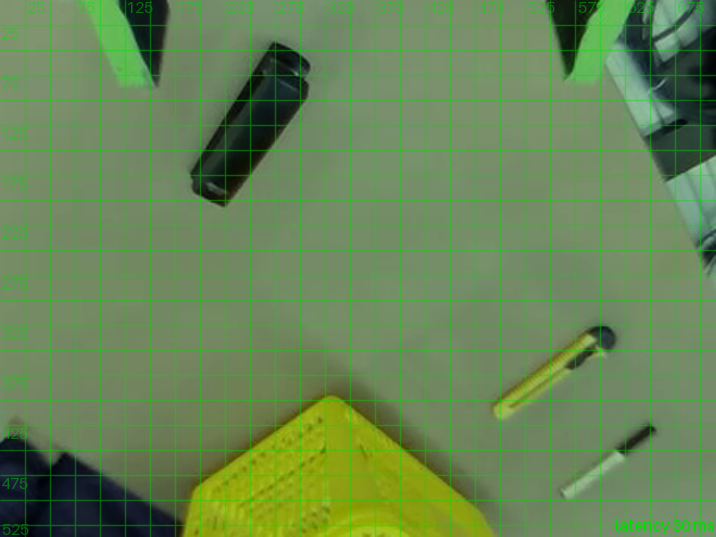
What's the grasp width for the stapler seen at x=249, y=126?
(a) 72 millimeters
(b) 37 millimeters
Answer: (b) 37 millimeters
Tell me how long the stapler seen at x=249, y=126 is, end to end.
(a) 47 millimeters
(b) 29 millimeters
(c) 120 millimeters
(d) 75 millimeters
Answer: (c) 120 millimeters
